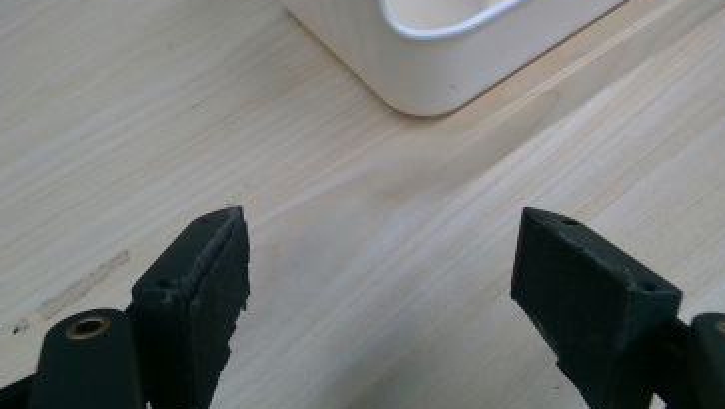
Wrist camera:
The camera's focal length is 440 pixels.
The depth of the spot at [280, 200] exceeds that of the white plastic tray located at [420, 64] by 2.5 cm.
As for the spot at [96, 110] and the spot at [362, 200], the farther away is the spot at [96, 110].
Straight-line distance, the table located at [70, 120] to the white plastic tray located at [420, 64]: 18.1 cm.
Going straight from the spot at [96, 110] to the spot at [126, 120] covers 2.1 cm.
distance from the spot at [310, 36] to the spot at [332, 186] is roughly 9.3 cm
